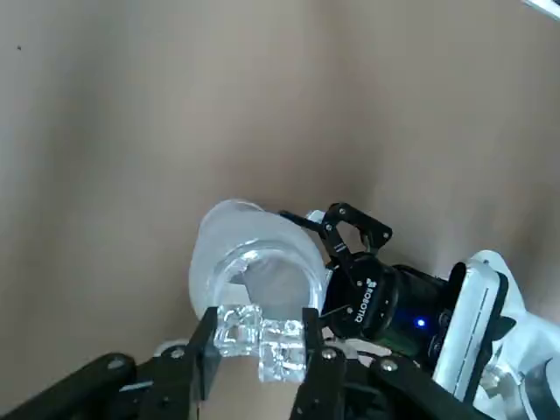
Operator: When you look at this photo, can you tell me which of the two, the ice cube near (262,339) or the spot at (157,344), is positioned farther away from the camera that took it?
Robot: The spot at (157,344).
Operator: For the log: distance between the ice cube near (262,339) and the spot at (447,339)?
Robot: 206 millimetres.
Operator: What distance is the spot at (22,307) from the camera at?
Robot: 366 millimetres.
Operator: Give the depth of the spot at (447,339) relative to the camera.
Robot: 276 millimetres.
